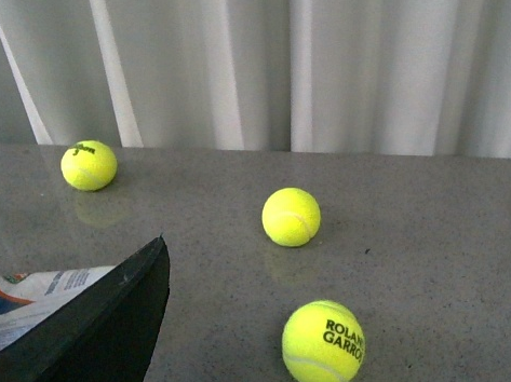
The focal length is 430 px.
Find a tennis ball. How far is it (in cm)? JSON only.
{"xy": [323, 342], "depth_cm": 32.6}
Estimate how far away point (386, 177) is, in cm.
64.4
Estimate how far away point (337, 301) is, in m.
0.44
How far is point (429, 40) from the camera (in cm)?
59.9
